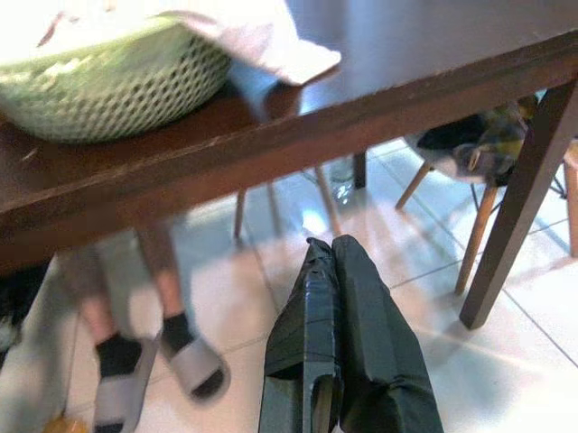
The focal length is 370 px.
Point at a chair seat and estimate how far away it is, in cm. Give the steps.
Position in the image: (442, 160)
Opposite edges: (437, 170), (452, 151)
Apparent span = √((452 − 437)² + (170 − 151)²) = 24 px
Physical span ≈ 4.8 cm
Distance = focal length × physical span ÷ apparent span = 370 × 4.8 ÷ 24 = 74.0 cm
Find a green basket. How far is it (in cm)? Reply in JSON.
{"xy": [123, 86], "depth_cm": 30.0}
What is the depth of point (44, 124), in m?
0.319
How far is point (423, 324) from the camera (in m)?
0.929
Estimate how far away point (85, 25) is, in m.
0.280
